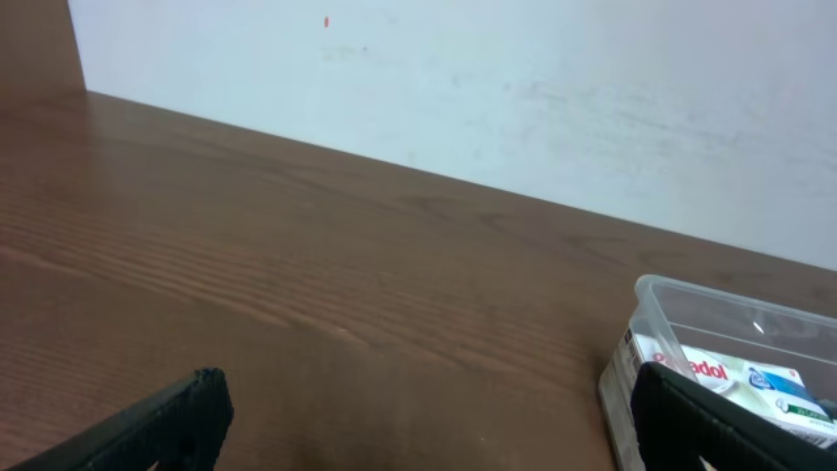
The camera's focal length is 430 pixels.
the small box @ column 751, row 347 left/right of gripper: right
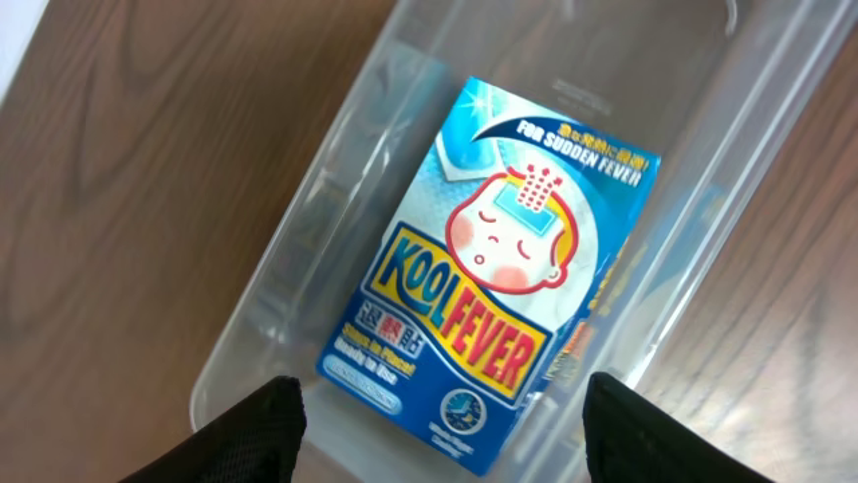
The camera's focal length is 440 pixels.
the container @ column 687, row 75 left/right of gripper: right
